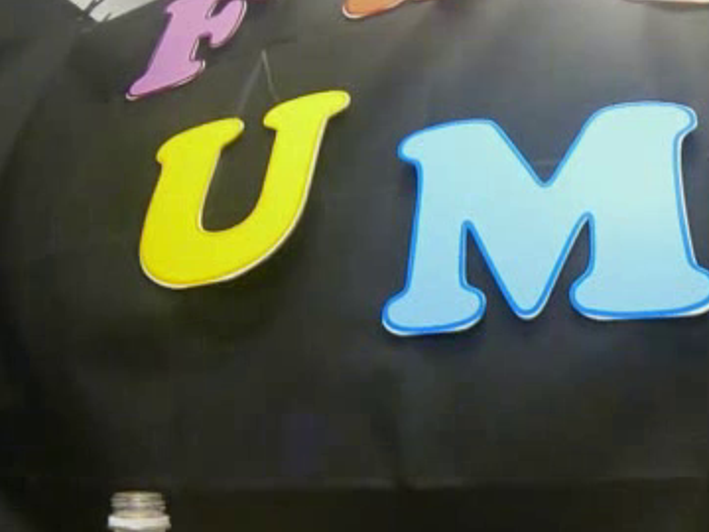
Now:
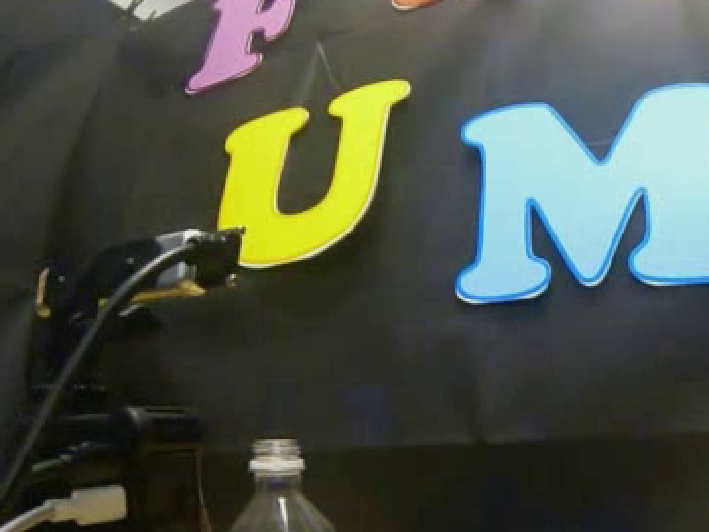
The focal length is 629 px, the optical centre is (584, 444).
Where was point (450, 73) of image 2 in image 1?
[393, 86]
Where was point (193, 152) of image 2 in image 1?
[126, 161]
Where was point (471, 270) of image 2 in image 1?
[400, 298]
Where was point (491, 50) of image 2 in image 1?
[439, 63]
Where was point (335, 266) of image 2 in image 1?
[258, 289]
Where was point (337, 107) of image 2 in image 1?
[273, 118]
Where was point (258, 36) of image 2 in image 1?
[205, 42]
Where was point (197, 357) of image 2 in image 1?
[112, 383]
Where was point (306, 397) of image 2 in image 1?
[219, 431]
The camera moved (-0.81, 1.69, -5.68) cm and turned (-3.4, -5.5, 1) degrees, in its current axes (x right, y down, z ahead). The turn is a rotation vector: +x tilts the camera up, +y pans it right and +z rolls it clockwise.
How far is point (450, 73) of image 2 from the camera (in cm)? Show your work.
In image 1: (393, 86)
Lens distortion: too large to triangulate
Depth: about 72.7 cm
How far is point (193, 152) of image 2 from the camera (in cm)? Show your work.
In image 1: (126, 161)
Lens distortion: too large to triangulate
Depth: about 76.3 cm
